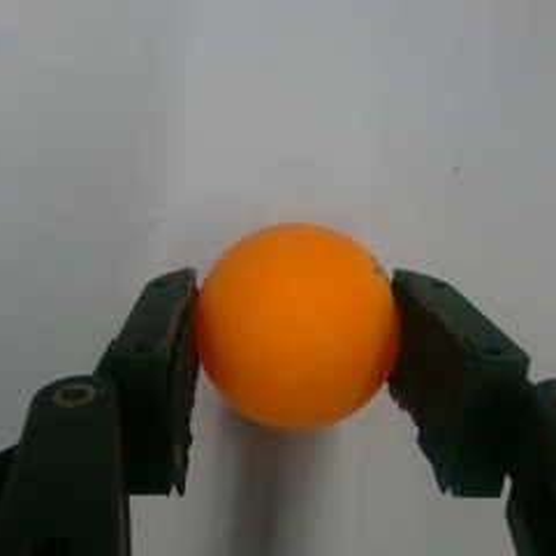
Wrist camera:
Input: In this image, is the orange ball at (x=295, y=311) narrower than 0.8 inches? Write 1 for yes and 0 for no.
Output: 0
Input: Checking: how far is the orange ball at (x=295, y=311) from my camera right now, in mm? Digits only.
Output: 76
